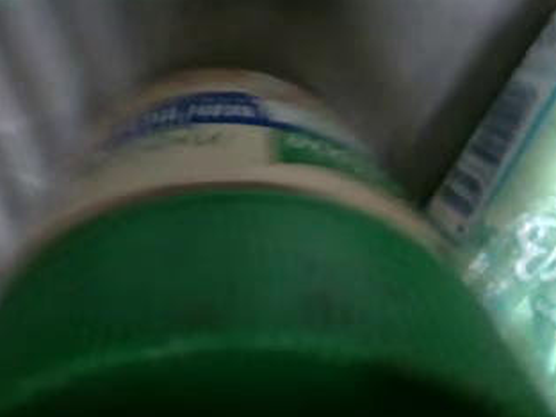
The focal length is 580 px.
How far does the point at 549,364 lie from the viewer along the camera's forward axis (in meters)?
0.114

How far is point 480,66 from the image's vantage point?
12.0cm

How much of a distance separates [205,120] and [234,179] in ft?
0.061

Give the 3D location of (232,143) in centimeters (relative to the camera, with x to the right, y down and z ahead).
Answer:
(-0.6, -0.9, 7.7)

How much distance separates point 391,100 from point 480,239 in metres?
0.033

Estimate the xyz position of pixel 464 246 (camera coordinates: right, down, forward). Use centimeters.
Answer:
(3.3, 0.7, 11.0)

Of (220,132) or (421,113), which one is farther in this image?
(421,113)

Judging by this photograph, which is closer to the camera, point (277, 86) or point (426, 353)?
point (426, 353)

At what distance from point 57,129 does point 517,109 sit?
8.7 centimetres

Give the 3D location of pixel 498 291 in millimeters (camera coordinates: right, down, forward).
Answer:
(38, 14, 109)

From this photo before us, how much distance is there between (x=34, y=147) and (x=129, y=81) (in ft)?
0.082

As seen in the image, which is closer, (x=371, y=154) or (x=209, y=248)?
(x=209, y=248)

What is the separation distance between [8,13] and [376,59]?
7.3cm

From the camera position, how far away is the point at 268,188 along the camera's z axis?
6.8cm

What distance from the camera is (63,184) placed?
0.391 ft

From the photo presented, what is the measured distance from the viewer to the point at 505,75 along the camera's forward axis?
0.398 ft

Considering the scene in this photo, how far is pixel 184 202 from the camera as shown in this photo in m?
0.065

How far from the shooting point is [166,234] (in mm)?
61

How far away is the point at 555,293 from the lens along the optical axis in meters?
0.109

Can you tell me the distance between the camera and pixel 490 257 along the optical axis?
0.107 metres
